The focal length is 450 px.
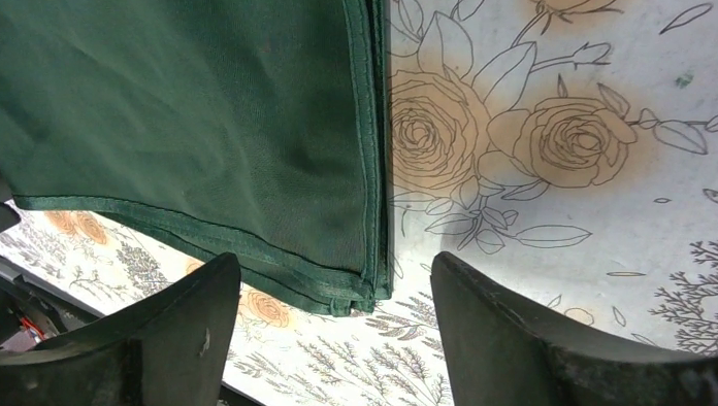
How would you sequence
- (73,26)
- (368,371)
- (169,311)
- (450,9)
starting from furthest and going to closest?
(368,371), (73,26), (450,9), (169,311)

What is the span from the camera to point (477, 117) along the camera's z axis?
12.5cm

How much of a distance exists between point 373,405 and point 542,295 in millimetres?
130

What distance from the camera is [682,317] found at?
0.129m

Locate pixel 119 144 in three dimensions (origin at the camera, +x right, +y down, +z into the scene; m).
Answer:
(-0.116, -0.028, 0.209)

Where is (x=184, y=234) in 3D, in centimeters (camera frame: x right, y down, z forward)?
(-8.8, 1.6, 21.9)

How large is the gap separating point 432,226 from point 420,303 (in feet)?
0.130

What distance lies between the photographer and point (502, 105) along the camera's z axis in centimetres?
12.0

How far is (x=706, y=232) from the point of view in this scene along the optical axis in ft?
0.373

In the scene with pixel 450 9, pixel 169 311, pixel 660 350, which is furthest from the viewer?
pixel 450 9

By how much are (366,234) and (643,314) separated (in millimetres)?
88

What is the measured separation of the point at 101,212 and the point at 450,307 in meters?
0.220

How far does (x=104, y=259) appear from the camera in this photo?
30.8cm

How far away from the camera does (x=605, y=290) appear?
0.136 m

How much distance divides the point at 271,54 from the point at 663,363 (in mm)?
129

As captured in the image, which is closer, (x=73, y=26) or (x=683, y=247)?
(x=683, y=247)

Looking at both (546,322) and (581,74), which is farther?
(581,74)

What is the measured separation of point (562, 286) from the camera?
14.2cm

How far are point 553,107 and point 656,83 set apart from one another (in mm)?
22

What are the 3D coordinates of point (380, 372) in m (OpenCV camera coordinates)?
(0.010, 0.083, 0.218)

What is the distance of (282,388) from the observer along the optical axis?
11.12 inches

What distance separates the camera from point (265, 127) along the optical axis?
0.514ft

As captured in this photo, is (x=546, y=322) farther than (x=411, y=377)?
No
